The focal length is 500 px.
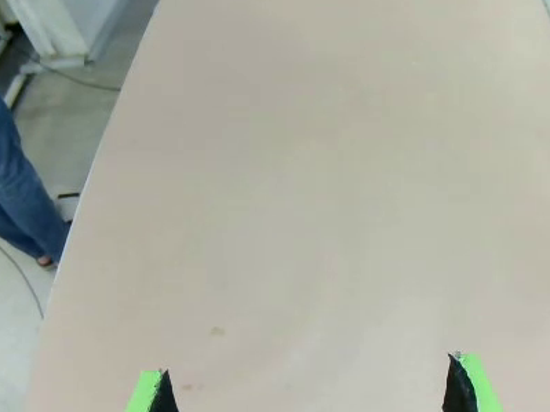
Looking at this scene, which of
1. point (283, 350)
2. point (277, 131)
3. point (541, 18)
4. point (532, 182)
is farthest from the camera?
point (541, 18)

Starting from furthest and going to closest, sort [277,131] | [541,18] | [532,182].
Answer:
[541,18], [277,131], [532,182]

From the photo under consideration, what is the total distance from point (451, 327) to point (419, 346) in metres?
0.035

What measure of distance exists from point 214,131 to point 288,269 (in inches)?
7.90

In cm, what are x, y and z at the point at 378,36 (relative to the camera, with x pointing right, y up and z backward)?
(13.9, 23.0, -64.1)

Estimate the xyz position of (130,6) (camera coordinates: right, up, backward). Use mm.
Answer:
(-759, 1058, -2416)

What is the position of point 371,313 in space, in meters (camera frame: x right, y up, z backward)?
(0.088, -0.098, -0.444)

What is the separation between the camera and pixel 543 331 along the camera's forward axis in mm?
409

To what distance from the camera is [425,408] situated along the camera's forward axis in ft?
1.281

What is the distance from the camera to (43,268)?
1.606m

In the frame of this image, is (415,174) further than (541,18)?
No

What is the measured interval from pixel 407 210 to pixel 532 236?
0.134 metres

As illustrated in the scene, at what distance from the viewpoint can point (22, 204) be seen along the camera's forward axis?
1243 millimetres

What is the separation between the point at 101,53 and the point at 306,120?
6.419 ft

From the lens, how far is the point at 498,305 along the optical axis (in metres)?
0.430

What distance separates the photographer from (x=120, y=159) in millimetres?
582

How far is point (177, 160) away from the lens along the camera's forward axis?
1.863ft

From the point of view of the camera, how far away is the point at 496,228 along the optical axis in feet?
1.545

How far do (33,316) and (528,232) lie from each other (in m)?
1.534

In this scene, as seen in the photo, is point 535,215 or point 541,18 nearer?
point 535,215

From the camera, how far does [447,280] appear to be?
17.71 inches

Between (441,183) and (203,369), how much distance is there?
30.6 cm

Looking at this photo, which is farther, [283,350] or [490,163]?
[490,163]
